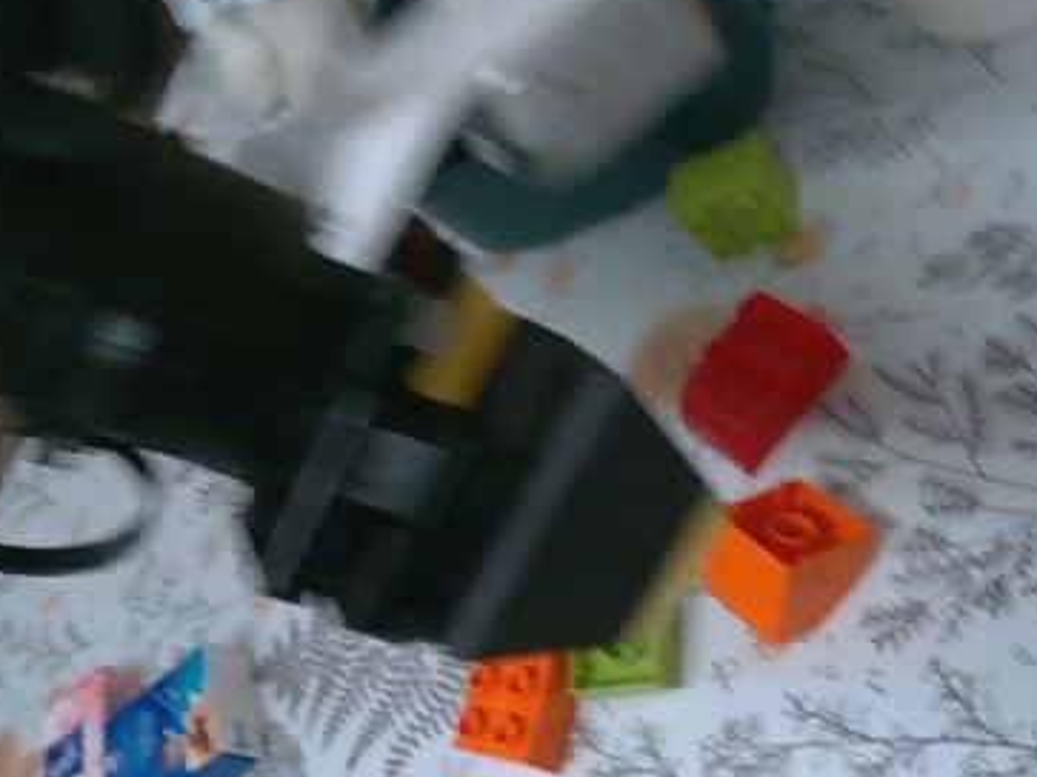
Question: If a laser dot intended for the orange two-stud-wide brick near (789, 552) fell on the orange cube near (515, 707), would the dot be off to the left or right of where it should be?
Answer: left

Question: If someone at the camera is told to take the leftmost of the two, which do they pick, the green brick near (732, 195) or the orange cube near (515, 707)?
Answer: the orange cube

Question: In a Cartesian frame with y pointing up over the image, would subtracting the y of the green brick near (732, 195) from the y of the orange cube near (515, 707) give a negative or positive number?
Answer: negative

Question: After a quarter turn clockwise of the image, which of the green brick near (732, 195) or the orange cube near (515, 707) lies closer to the right edge?
Answer: the green brick

